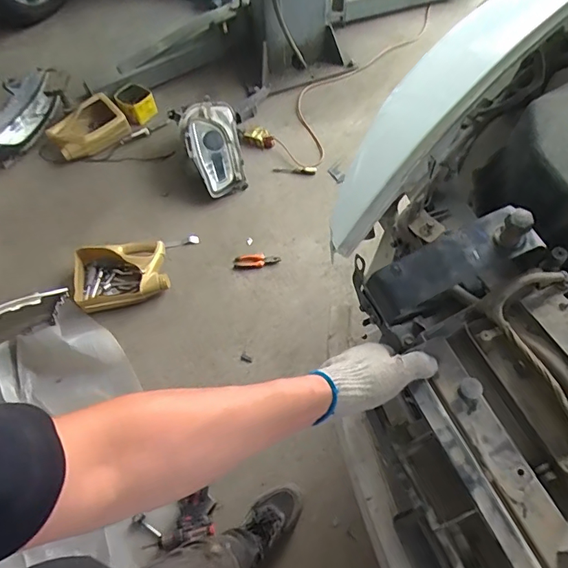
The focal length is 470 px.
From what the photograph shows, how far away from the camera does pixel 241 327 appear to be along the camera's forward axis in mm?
1528

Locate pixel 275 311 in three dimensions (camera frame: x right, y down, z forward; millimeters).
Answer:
(-26, 89, 1525)

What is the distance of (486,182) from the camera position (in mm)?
715

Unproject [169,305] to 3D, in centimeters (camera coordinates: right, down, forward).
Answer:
(-39.1, 7.4, 161.0)

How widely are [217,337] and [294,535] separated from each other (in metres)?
0.624

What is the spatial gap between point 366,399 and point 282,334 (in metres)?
1.021

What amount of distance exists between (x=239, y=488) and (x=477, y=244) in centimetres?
97.5

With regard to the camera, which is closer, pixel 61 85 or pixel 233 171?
pixel 233 171

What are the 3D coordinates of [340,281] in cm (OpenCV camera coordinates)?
(18.3, -0.7, 152.8)

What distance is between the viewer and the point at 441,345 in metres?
0.525

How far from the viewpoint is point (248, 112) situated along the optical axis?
75.52 inches

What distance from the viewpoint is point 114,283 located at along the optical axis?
1.573 m

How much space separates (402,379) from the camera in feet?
1.565

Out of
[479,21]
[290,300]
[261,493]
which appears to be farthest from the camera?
[290,300]

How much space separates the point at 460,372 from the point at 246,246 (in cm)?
120.2

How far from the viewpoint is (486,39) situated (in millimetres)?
687

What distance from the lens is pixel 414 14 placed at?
2.217 m

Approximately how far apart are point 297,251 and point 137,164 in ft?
2.651

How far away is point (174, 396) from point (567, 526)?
376 millimetres

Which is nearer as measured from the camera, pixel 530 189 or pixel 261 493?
pixel 530 189

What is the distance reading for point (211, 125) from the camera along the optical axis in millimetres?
1654

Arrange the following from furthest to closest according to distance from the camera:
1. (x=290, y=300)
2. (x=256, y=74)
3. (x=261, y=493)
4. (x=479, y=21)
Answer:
(x=256, y=74) → (x=290, y=300) → (x=261, y=493) → (x=479, y=21)

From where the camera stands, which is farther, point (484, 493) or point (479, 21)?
point (479, 21)
